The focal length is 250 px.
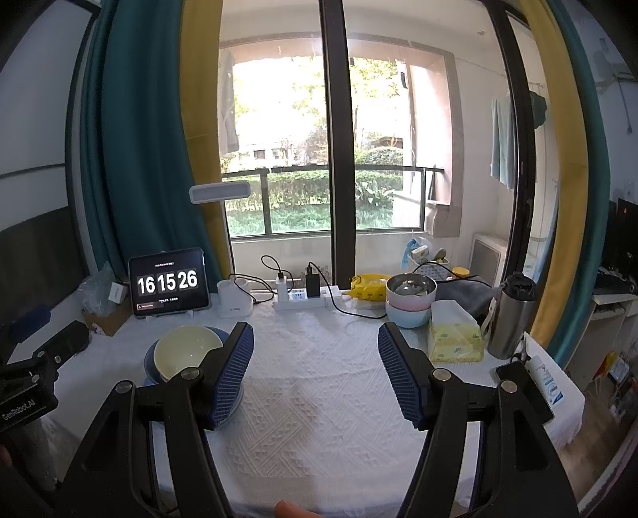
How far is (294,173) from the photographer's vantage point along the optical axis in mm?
2041

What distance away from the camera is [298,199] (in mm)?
2132

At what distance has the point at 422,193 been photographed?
225.3 centimetres

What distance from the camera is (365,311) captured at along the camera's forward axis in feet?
2.06

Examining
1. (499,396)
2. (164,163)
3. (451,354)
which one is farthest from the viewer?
(164,163)

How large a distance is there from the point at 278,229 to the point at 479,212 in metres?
2.06

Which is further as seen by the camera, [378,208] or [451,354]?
[378,208]

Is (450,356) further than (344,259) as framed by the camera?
No

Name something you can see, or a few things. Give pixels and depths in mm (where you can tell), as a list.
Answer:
- tissue pack [455,339]: 409 mm
- power strip [305,299]: 659 mm
- steel flask [510,315]: 346 mm
- phone [526,388]

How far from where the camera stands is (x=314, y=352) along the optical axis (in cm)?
49.6

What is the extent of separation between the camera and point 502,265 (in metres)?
1.71

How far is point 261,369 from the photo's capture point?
0.45 m

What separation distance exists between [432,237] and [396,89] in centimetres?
151.6

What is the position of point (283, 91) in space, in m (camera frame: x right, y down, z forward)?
(-0.257, -1.328, 1.598)

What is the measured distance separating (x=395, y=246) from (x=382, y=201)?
46.2 cm

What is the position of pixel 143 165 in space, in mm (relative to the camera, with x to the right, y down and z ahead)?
(-502, -275, 547)

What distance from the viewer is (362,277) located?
665 millimetres

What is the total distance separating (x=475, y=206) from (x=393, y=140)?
1078 millimetres
